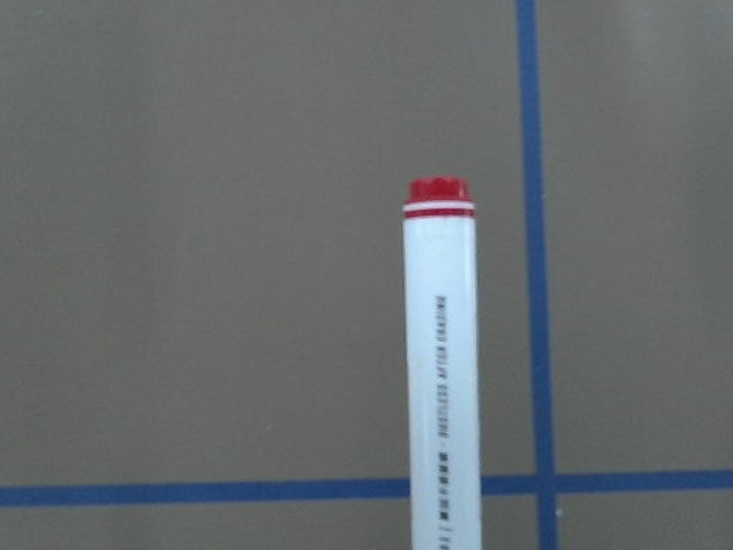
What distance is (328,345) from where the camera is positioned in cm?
33.2

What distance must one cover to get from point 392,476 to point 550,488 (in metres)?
0.08

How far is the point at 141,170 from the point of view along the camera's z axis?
0.34 metres

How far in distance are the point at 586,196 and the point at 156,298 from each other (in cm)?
22.4

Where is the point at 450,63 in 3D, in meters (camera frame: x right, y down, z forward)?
(0.043, -0.110, 0.339)

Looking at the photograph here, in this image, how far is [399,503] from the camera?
12.92 inches

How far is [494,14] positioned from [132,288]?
232 millimetres

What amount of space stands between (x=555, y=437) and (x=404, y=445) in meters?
0.08

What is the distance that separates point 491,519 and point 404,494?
0.04 metres

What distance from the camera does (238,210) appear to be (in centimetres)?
33.5

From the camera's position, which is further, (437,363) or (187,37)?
(187,37)

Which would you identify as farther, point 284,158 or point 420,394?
point 284,158

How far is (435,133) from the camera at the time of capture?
0.34m

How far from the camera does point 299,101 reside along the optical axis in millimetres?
338

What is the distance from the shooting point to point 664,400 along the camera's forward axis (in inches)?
13.03

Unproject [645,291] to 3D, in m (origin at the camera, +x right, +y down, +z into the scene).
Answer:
(0.144, 0.008, 0.334)

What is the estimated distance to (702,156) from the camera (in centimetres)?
33.7

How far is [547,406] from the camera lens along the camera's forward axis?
0.33m

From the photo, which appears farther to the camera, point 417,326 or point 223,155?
point 223,155

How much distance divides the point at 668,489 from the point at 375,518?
0.15m

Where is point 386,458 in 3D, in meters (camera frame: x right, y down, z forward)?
(0.010, 0.092, 0.330)
